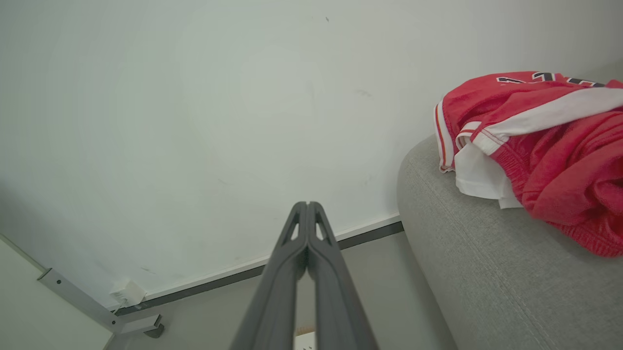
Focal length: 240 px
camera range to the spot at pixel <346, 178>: 642 mm.
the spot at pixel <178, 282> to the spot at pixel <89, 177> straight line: 462 mm.
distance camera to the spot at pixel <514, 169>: 213 mm.
